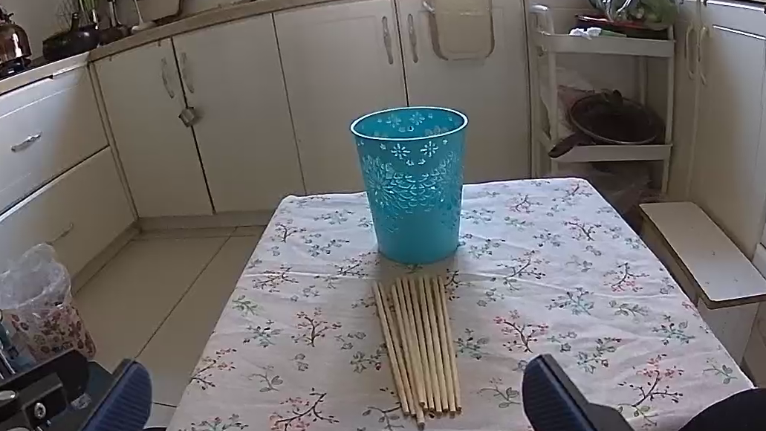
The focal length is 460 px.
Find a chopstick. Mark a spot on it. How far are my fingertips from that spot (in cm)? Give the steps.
Where the fingertips would meet: at (342, 363), depth ≈ 12.9 cm
Chopstick: at (413, 307), depth ≈ 46.1 cm
Ahead = object depth - fingertip depth = 46.1 - 12.9 = 33.2 cm
Right of the fingertips ≈ 7.5 cm
Down from the fingertips ≈ 3.6 cm
Straight-line distance = √(ahead² + right² + down²) = √(33.2² + 7.5² + 3.6²) = 34.2 cm
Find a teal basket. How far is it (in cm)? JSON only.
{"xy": [409, 148], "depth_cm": 45.6}
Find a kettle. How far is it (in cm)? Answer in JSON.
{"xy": [4, 45], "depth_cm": 124.1}
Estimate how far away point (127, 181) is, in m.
1.68
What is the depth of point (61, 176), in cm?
134.9
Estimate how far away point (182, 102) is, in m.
1.46
